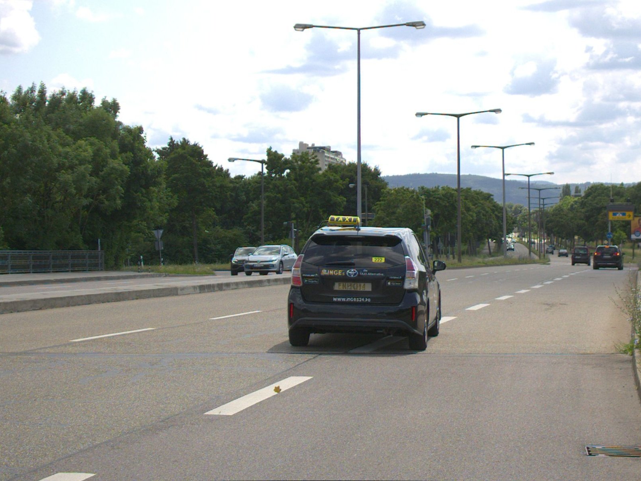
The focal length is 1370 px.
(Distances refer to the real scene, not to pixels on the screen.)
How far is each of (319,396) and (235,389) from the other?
0.92 m

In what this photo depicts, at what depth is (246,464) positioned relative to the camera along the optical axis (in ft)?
29.4

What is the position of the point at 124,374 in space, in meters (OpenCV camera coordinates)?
(-2.01, 1.36, 14.07)

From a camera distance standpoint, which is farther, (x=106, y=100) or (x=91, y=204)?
(x=106, y=100)

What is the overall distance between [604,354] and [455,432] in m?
7.39

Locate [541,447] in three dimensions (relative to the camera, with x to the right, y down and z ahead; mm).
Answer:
(1590, 1482, 9911)

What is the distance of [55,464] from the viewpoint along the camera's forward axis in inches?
352

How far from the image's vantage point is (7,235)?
2429 inches

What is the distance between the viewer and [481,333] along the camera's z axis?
21066 mm

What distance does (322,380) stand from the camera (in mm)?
14095

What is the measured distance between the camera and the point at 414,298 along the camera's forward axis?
1626 cm

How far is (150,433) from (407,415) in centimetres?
225

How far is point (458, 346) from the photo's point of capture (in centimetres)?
1844

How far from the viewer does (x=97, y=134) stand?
70142 millimetres

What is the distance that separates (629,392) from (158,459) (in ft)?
18.6

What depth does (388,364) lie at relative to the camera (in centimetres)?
1584

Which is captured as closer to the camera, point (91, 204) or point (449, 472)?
point (449, 472)

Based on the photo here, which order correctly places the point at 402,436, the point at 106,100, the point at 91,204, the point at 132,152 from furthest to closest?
the point at 106,100
the point at 132,152
the point at 91,204
the point at 402,436

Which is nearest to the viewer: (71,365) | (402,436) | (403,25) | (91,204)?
(402,436)

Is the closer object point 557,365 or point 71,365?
point 71,365

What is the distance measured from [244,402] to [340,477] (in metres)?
3.60

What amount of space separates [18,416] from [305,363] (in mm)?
5201

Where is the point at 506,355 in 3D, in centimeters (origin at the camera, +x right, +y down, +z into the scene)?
(232, 142, 1706)
